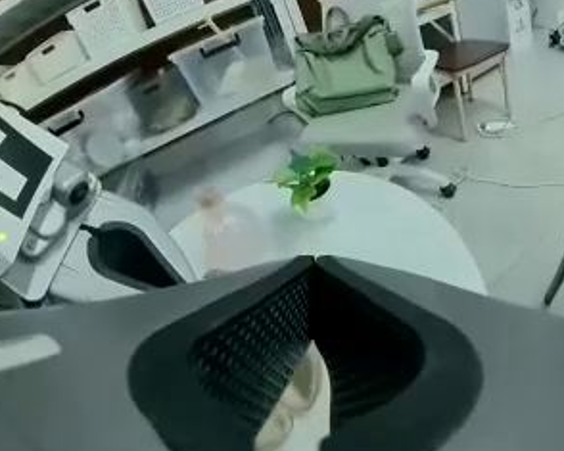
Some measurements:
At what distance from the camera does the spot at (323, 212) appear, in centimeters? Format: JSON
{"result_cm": 37.1}

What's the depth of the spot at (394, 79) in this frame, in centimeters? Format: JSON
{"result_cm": 91.8}

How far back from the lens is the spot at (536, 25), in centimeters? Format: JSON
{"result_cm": 159.4}

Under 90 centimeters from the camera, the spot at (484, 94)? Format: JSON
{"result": false}

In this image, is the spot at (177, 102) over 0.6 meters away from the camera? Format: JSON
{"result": true}

